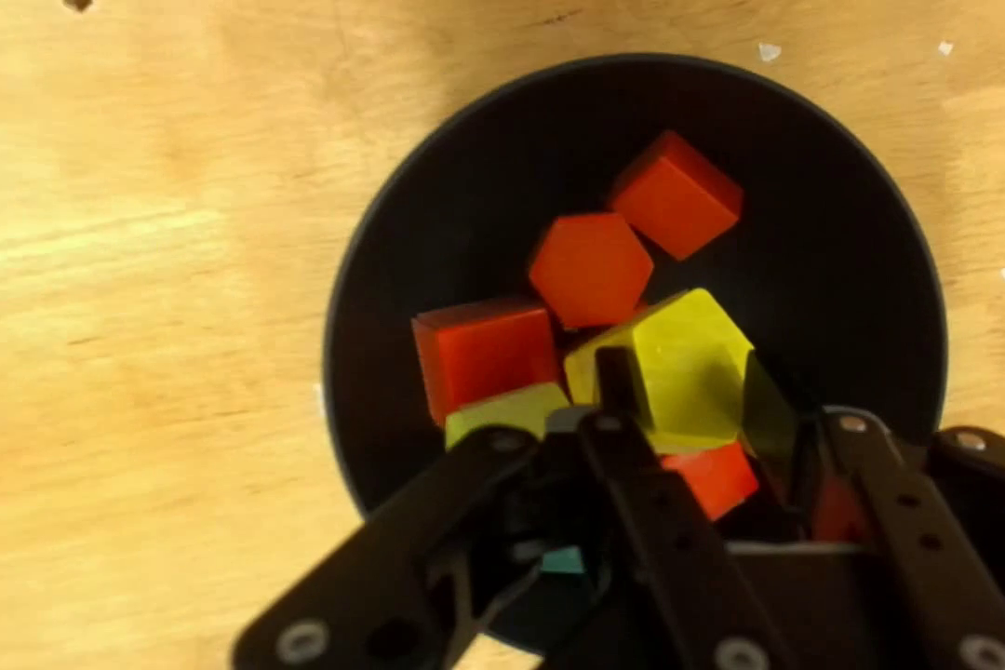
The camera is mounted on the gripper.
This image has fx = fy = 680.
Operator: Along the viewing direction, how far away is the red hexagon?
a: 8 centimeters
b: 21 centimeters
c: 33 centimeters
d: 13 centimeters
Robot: b
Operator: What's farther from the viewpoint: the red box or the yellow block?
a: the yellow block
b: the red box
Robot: b
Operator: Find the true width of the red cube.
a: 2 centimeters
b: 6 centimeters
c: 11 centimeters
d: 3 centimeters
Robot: d
